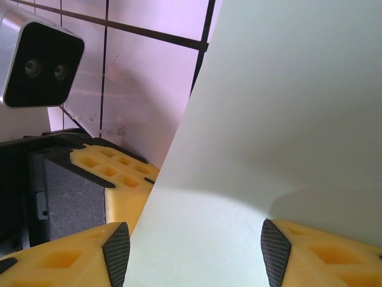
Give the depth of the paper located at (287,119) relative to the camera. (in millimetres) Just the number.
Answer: 85
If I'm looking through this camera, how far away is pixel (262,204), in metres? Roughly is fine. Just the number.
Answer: 0.10
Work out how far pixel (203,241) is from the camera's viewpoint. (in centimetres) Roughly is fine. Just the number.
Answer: 13
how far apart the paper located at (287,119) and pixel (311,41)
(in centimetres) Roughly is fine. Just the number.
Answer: 3
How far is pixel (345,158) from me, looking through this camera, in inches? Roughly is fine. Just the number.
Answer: 3
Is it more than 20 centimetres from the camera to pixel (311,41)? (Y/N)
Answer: N
